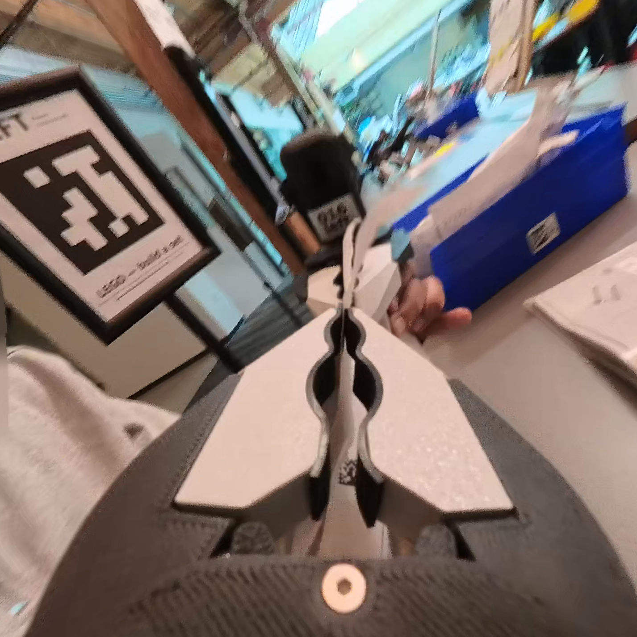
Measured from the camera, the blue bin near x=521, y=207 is 39.9 centimeters away.
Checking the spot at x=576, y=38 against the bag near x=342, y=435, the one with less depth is the bag near x=342, y=435.
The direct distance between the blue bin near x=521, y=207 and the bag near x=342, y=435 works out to 38.3 centimeters.
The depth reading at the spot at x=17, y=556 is 26.0 centimeters.
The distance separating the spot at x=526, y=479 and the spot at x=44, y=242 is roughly 59.6 centimeters.
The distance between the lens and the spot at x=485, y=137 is 111.9 centimeters.
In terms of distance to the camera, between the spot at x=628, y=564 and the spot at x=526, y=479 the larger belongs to the spot at x=628, y=564.
